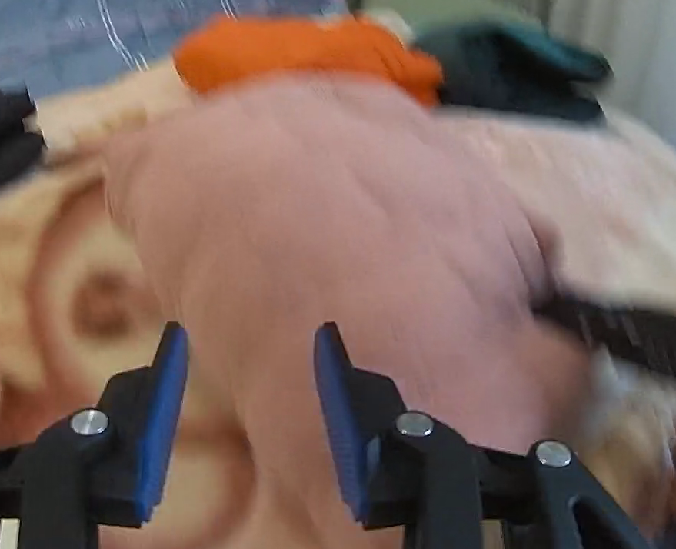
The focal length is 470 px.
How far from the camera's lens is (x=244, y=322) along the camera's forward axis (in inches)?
8.21

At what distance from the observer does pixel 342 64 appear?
0.47 m

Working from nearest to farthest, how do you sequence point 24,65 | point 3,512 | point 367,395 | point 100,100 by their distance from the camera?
1. point 3,512
2. point 367,395
3. point 100,100
4. point 24,65

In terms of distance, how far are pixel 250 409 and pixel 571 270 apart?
28.7 cm

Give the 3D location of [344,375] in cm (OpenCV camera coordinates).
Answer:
(0.2, 2.2, 10.2)

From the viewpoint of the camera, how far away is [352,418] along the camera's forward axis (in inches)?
3.53

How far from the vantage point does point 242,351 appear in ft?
0.68

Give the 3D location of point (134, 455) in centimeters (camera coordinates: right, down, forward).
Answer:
(-3.3, 3.2, 7.3)

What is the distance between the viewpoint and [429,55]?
56.7cm

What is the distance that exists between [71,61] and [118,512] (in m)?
1.02

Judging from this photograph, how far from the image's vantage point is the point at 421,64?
1.706 ft

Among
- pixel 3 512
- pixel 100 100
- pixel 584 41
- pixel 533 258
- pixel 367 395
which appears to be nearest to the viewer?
pixel 3 512

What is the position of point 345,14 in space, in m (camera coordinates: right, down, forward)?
(0.046, -0.716, 1.184)

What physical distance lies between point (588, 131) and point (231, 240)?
0.54 meters

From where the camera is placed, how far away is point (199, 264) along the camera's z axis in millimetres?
227

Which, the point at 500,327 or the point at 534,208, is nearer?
the point at 500,327

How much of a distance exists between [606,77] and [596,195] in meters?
0.23

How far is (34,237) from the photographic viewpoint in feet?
1.05

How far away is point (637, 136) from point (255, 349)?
0.67 metres

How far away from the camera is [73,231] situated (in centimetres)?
33.2

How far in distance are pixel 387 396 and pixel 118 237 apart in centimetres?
30.1

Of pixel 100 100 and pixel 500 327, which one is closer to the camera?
pixel 500 327

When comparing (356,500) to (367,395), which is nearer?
(356,500)
